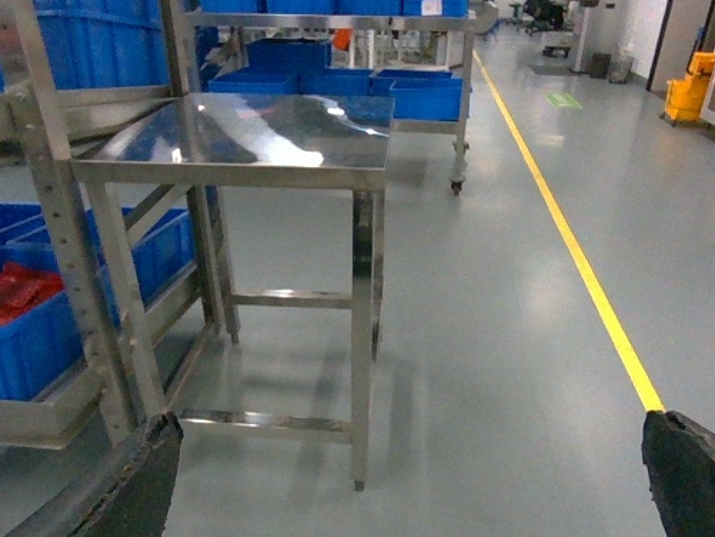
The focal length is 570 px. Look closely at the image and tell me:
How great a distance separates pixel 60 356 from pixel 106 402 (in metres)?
0.132

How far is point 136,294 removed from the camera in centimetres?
113.1

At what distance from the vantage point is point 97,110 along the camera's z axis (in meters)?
1.115

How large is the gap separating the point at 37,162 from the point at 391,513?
0.993 meters

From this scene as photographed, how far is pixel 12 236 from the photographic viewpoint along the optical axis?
1640mm

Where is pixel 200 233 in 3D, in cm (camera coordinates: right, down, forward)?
(-45.3, -9.9, 166.8)

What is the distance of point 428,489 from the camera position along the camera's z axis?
132.5 centimetres

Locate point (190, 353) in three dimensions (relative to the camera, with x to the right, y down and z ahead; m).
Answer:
(-0.488, 0.250, 1.665)

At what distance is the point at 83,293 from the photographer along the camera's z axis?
1066 mm

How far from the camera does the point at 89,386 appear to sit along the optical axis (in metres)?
1.153

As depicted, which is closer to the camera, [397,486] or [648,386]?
[397,486]

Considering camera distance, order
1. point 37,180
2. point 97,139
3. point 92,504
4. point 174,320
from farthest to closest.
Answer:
point 174,320, point 97,139, point 37,180, point 92,504

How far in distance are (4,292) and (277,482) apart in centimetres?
78.6

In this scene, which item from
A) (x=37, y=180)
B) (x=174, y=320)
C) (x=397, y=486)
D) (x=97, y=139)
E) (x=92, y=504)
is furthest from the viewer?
(x=174, y=320)

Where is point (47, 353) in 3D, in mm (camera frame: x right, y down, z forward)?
(-607, 167, 1112)

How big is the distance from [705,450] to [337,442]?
121.4 cm

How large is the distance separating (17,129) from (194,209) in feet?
2.312

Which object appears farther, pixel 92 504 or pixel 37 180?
pixel 37 180

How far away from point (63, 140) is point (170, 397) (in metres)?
0.740

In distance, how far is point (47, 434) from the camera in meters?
1.070

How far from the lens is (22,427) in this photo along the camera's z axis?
1.062m

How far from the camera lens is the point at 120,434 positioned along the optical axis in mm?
1232

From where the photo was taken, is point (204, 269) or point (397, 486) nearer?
point (397, 486)
